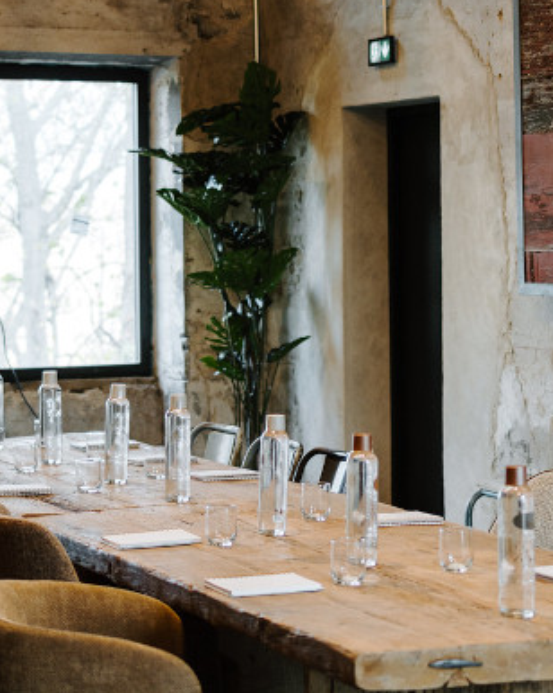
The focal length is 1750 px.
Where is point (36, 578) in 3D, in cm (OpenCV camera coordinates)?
(-53, 51, 396)

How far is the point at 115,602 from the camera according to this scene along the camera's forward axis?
3.81 m

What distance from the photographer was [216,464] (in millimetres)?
6189

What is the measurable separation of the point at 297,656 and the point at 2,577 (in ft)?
3.10

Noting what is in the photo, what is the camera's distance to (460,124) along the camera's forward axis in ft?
25.8

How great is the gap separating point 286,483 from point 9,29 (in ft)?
16.5

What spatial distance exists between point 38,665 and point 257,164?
5973 mm

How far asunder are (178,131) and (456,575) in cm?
557

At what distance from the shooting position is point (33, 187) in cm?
953

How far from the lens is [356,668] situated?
3166 mm

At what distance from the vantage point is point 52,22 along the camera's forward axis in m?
9.18

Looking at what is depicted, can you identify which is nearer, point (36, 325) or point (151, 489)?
point (151, 489)

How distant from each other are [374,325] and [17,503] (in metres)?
4.03

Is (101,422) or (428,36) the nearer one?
(428,36)

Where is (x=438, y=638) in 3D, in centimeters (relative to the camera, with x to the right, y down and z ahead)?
(30, 54, 330)

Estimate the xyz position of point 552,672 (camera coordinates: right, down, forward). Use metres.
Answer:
(0.51, 0.60, 3.28)

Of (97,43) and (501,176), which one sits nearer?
(501,176)

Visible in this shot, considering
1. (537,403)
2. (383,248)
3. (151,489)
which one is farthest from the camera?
(383,248)

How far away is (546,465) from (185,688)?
4.44m

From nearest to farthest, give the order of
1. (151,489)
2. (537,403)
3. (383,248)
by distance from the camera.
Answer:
(151,489)
(537,403)
(383,248)

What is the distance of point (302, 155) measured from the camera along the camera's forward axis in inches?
365

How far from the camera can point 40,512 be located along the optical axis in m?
4.99

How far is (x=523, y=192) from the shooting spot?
7317 millimetres
